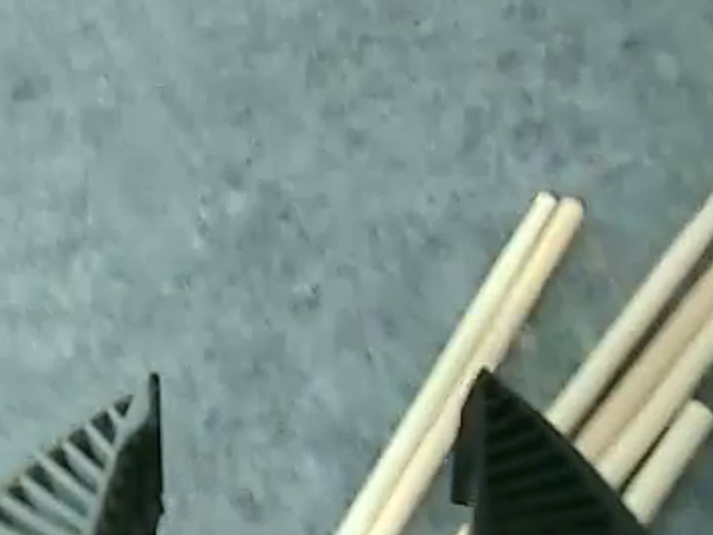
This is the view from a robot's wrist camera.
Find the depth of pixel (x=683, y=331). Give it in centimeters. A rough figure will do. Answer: 20cm
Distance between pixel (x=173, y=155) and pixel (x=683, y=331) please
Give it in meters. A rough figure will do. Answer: 0.13m
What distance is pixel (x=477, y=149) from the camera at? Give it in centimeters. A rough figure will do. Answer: 22cm
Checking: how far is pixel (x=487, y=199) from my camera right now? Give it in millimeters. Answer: 218mm
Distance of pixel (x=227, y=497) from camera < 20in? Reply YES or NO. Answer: YES
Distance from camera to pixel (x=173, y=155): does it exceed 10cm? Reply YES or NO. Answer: YES
